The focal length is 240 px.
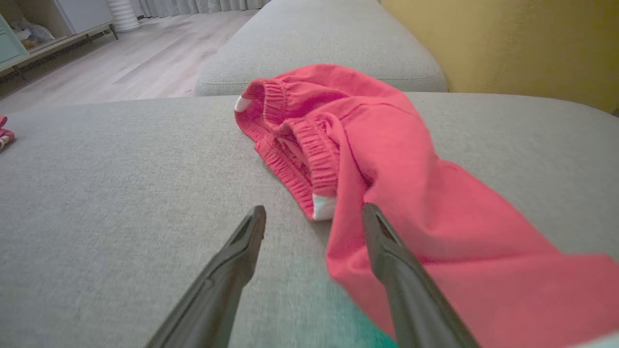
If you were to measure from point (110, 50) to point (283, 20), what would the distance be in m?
2.225

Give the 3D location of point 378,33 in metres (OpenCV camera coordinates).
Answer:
(0.175, -0.409, 0.599)

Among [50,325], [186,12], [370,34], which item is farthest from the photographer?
[186,12]

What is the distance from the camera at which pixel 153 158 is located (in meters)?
0.230

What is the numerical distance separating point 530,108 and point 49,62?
3205 mm

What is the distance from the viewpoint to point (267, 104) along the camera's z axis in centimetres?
18.8

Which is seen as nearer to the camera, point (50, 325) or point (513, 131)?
point (50, 325)

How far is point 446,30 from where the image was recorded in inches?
21.07

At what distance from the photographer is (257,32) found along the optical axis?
641mm

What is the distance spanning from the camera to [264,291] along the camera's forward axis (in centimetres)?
13.9

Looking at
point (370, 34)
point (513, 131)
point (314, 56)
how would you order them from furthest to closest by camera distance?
point (370, 34)
point (314, 56)
point (513, 131)

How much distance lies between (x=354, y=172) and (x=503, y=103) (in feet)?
0.990

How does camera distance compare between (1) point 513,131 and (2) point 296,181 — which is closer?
(2) point 296,181

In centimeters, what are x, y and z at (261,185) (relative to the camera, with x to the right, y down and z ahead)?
(-3.9, -0.6, 19.4)

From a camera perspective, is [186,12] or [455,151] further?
[186,12]

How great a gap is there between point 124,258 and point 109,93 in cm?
171.8

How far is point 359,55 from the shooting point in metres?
0.505

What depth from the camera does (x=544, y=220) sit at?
0.543 feet

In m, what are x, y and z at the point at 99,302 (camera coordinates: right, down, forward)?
(-0.126, 0.066, 0.139)

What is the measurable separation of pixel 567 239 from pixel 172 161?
0.318 meters

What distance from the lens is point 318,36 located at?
1.889 feet

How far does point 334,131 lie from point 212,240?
0.110 metres

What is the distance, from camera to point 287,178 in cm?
19.1
